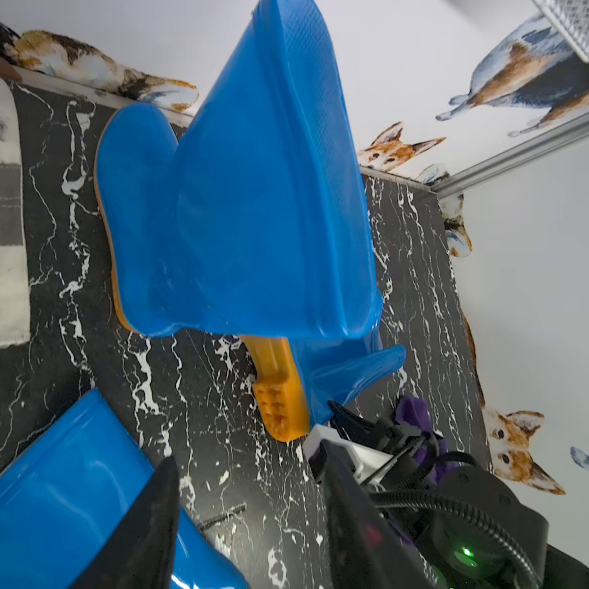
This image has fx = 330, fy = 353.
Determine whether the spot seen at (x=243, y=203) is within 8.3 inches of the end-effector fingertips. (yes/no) yes
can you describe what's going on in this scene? a few shiny rubber boots are on a dark marble-patterned surface with white veins, with black gripper fingers in the foreground. the pale walls around it are decorated with pictures of dogs. there's also some robot hardware with black cables and a green light at the lower right.
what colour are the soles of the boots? yellow-orange
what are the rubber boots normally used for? keeping feet dry in wet or muddy places
